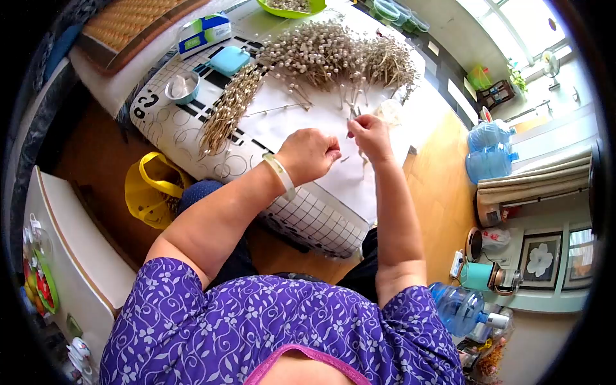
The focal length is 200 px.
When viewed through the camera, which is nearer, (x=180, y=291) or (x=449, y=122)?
(x=180, y=291)

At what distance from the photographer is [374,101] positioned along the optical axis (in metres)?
0.47

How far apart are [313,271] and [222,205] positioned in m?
0.68

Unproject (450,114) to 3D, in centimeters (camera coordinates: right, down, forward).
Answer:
(118.4, -60.6, 118.5)

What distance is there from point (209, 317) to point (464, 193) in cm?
164.1

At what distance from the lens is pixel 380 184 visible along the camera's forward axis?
0.33 m

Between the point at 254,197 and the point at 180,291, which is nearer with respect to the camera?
the point at 180,291

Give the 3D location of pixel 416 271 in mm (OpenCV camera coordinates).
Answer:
(184, 135, 266)

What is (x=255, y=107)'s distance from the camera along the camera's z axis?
392 mm

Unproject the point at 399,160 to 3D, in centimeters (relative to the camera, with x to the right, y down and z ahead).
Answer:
(50.0, -15.4, 94.2)

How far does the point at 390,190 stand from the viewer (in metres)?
0.31

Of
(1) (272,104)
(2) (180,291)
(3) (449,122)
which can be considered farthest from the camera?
(3) (449,122)

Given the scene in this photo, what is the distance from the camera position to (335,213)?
1.319ft

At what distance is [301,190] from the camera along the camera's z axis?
1.271ft

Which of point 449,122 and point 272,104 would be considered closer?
point 272,104

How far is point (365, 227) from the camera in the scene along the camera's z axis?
42.4 centimetres

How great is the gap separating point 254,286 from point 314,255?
60.1 centimetres

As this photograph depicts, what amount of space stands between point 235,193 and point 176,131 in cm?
24.8

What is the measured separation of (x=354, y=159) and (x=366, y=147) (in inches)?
4.06

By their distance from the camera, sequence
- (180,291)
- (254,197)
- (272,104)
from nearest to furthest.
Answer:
(180,291), (254,197), (272,104)

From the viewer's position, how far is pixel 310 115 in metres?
0.42

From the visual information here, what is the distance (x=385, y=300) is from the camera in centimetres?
26.6

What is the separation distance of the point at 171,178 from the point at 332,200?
1.908ft
